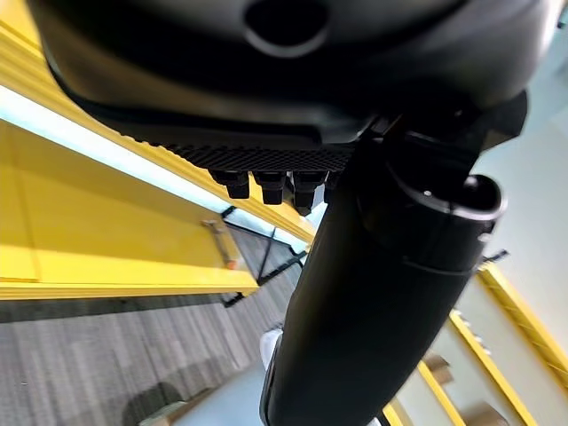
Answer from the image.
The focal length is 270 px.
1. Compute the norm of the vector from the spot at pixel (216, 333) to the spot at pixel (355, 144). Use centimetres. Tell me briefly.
~123.0 centimeters
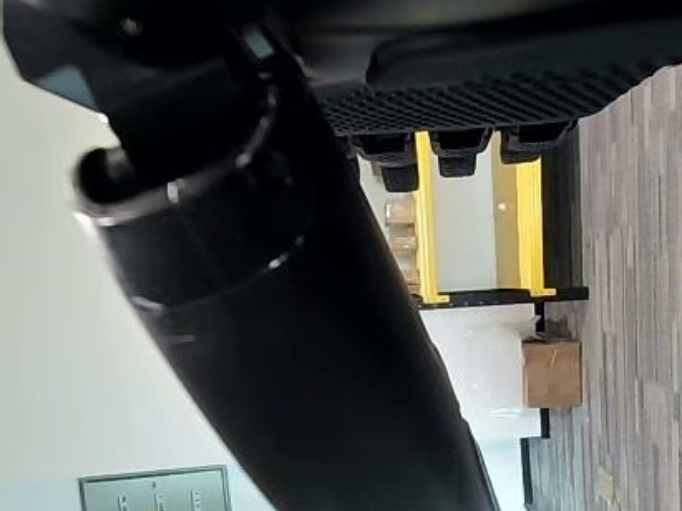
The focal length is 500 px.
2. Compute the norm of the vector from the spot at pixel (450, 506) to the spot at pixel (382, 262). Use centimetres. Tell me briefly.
~4.4 centimeters
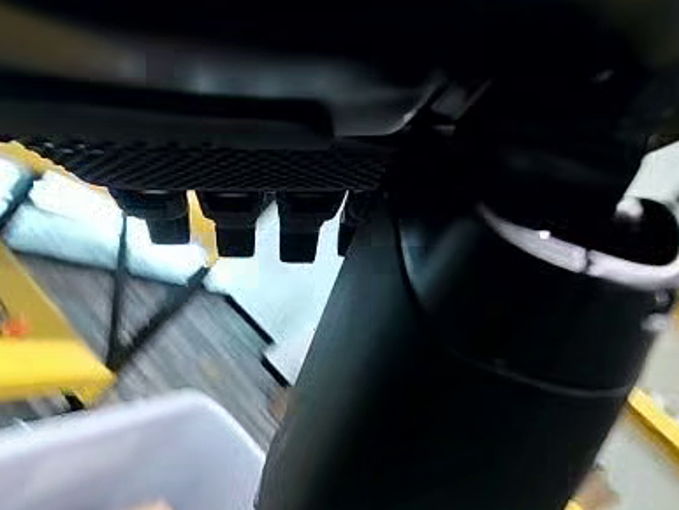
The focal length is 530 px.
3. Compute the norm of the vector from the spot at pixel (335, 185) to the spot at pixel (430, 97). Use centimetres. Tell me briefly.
~2.6 centimeters
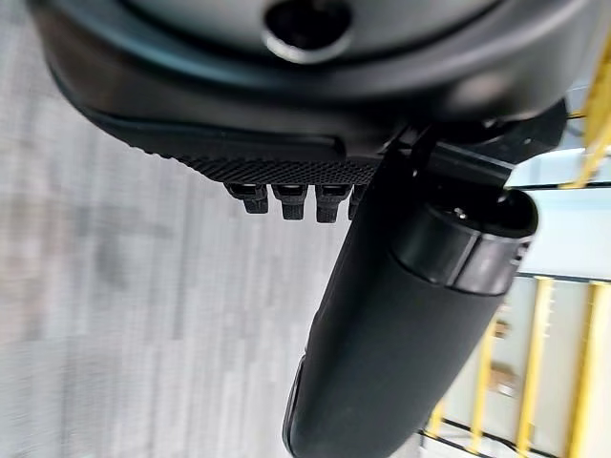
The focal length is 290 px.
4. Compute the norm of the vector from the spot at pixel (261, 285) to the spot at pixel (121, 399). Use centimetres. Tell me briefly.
~46.9 centimeters
